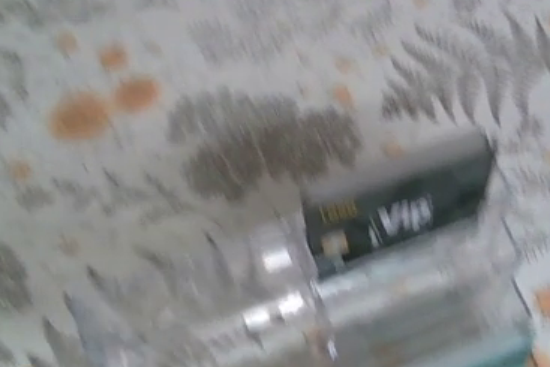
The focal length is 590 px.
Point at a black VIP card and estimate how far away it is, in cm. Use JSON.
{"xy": [357, 214], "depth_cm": 24.8}
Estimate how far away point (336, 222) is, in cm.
24.6
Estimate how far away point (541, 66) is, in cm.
42.7
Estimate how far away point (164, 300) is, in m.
0.34
